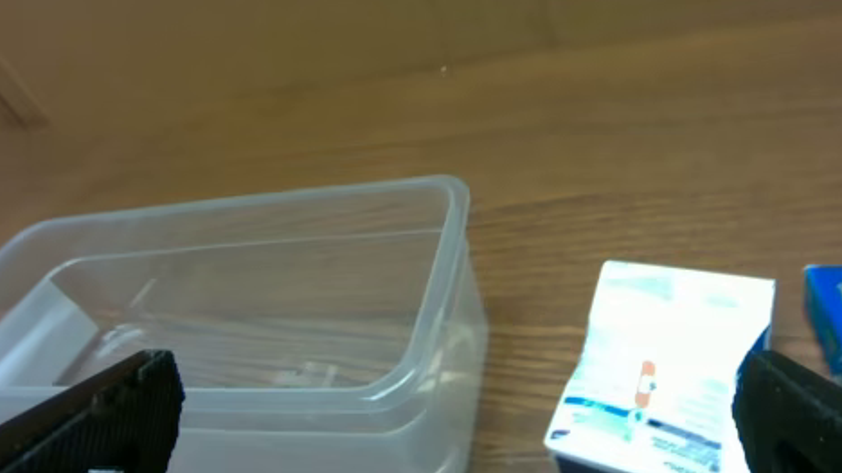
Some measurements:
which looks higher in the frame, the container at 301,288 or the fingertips The container at 301,288
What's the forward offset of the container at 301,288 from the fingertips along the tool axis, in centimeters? About 23.5 centimeters
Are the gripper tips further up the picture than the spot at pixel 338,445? Yes
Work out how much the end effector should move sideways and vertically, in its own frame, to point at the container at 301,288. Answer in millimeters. Left 97 millimeters, then down 154 millimeters
